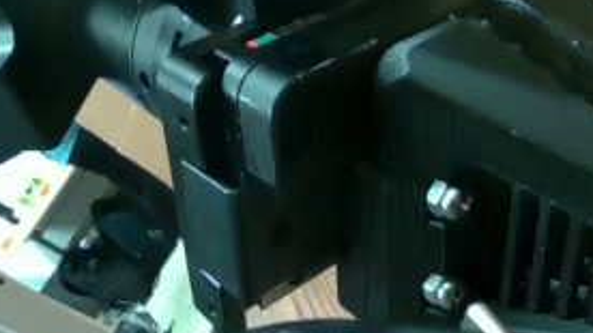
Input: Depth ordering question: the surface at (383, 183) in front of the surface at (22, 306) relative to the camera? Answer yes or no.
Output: Yes.
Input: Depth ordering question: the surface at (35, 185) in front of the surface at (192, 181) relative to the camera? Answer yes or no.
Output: No.
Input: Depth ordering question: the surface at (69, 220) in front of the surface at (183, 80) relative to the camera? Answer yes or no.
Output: No.
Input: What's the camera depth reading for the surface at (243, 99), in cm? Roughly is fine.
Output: Measured from the camera, the surface at (243, 99) is 11 cm away.
